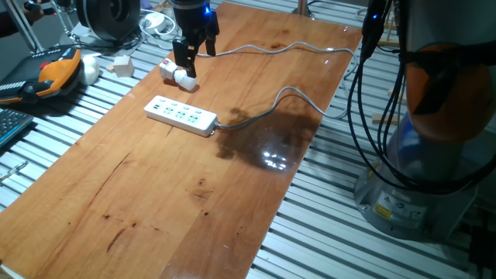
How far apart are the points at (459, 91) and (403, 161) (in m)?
0.224
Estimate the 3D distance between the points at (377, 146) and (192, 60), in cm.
43.4
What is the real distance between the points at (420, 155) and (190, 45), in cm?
51.5
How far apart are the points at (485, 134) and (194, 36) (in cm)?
55.9
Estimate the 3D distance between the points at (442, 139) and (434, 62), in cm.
11.3
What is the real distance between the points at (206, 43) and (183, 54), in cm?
12.4
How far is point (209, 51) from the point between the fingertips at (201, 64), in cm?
4.3
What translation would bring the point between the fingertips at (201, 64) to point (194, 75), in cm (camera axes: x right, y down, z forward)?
-1.1, 3.2, -3.5
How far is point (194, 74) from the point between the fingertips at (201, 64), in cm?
5.1
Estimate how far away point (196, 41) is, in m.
0.763
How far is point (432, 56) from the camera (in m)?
0.482
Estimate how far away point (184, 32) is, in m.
0.743
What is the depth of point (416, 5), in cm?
47.8
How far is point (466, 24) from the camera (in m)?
0.452
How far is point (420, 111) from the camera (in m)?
0.515
